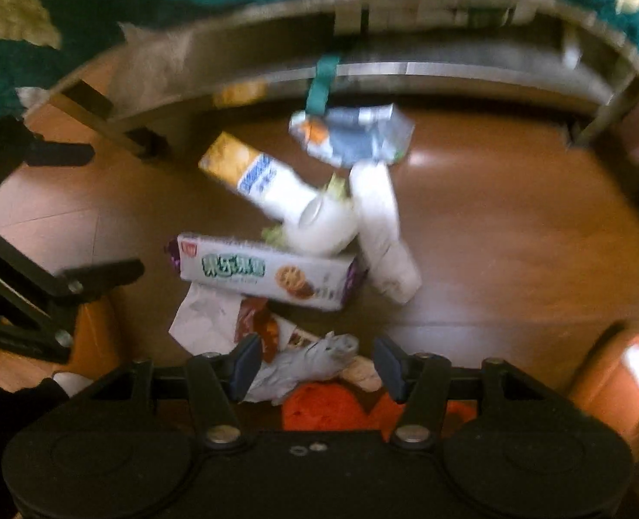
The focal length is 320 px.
Estimate depth: the spot at (294, 377).
=> 28.0 centimeters
please estimate depth for the biscuit box at pixel (265, 272)
=> 28.1 centimeters
Does the spot at (501, 100) appear closer to the camera than the spot at (213, 387) in this picture? Yes or no?
=> No
Looking at this photo, is the spot at (381, 115) or the spot at (90, 201) farther from where the picture was taken?
=> The spot at (90, 201)
Depth of the spot at (110, 170) from the viewer?
=> 40.9 centimeters
